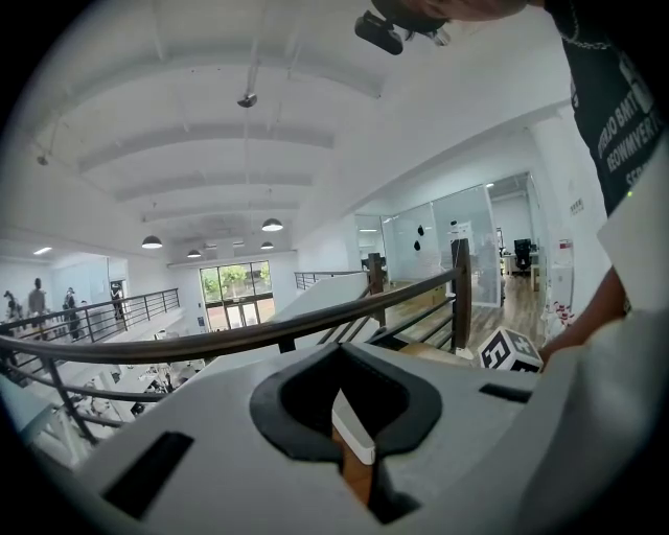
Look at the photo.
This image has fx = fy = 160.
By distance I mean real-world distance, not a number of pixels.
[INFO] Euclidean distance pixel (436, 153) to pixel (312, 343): 2.76 metres.
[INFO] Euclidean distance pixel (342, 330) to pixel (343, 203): 2.36 metres.
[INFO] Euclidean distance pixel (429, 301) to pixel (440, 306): 2.92 metres.
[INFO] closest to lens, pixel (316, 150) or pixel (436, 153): Pixel (436, 153).
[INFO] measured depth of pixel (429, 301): 3.51 metres.
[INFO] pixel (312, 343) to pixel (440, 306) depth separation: 0.97 metres.
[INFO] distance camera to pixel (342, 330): 2.27 metres.
